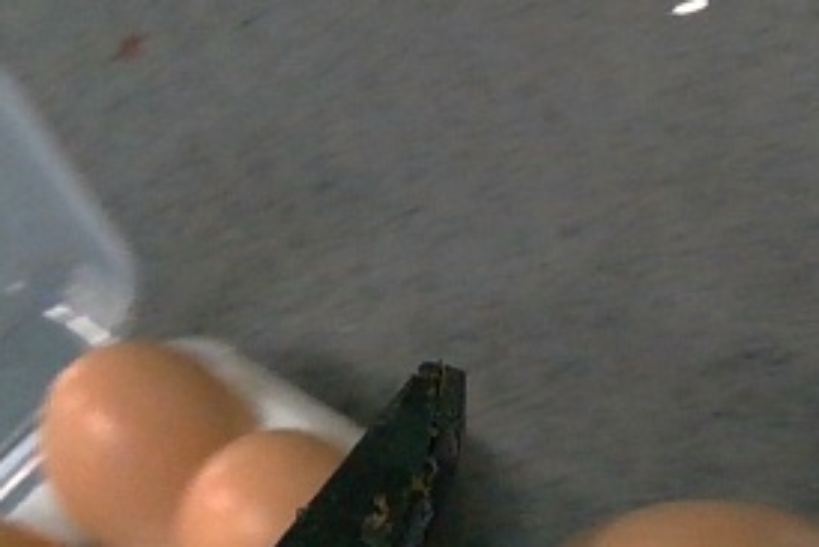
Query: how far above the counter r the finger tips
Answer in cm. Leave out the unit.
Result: 15.5
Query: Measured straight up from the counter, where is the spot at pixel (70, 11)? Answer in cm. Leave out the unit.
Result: 0.0
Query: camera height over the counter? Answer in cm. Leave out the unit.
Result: 24.0
